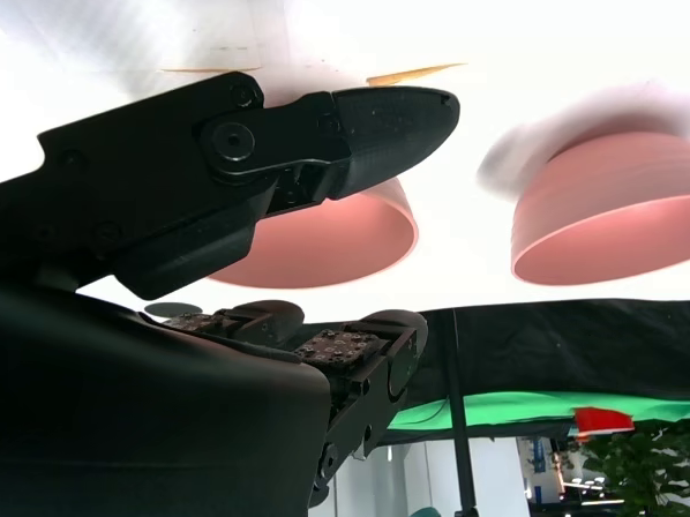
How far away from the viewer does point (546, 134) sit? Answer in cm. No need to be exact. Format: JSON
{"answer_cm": 24}
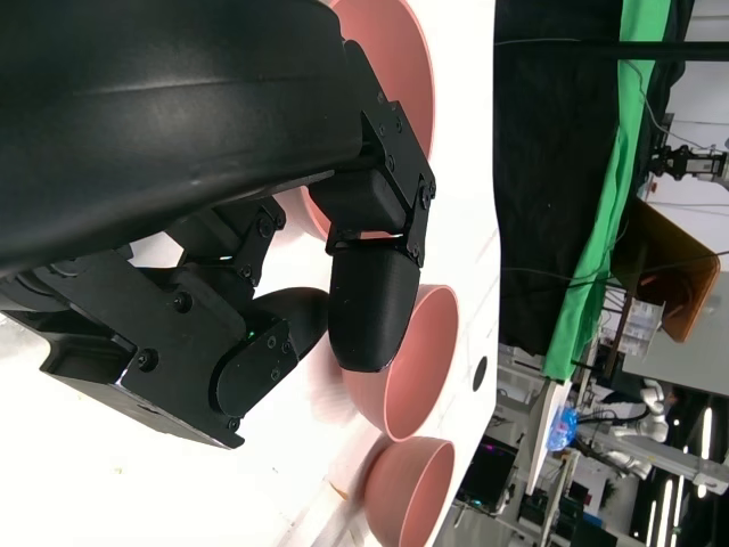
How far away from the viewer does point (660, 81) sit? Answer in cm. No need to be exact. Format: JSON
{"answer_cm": 95}
